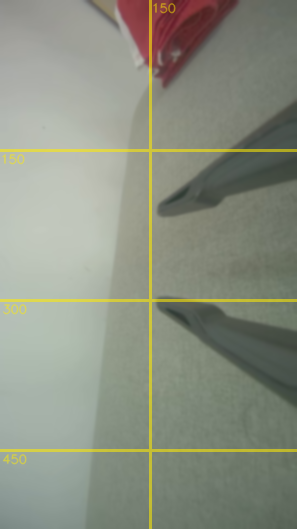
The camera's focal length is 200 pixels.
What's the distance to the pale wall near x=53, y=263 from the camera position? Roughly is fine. 475 mm
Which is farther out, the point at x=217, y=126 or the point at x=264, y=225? The point at x=217, y=126
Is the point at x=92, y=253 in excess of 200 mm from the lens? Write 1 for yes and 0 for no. 1
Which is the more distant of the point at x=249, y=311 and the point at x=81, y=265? The point at x=81, y=265
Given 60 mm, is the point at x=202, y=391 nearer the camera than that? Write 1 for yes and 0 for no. 0
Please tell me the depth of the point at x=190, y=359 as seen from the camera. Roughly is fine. 160 mm
